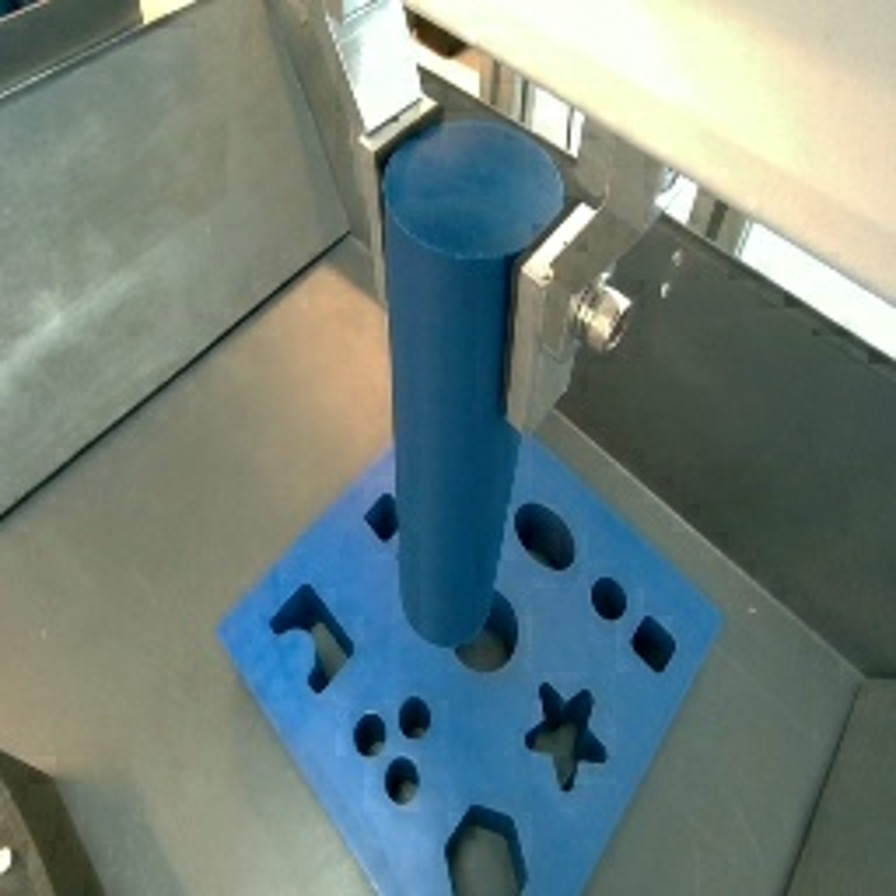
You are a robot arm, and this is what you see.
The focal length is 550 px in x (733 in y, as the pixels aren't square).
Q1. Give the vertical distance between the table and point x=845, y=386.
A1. around 5.2 inches

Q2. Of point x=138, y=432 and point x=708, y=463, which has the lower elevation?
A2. point x=138, y=432

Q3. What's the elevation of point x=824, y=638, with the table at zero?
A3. around 0.0 inches

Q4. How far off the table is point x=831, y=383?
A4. around 5.1 inches

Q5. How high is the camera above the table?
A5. around 14.9 inches

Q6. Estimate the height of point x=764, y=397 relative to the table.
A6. around 4.1 inches

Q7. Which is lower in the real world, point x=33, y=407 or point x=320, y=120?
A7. point x=33, y=407

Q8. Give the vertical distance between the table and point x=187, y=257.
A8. around 1.8 inches

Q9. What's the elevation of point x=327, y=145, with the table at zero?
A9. around 2.4 inches

